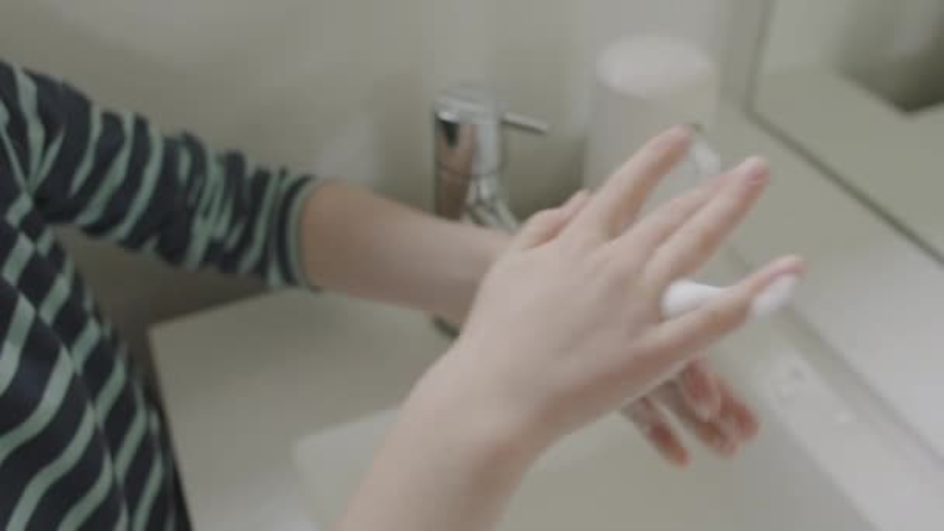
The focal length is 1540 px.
- Guess how far the chrome faucet is from the lens. (in cm)
- The depth is 100.0 cm.
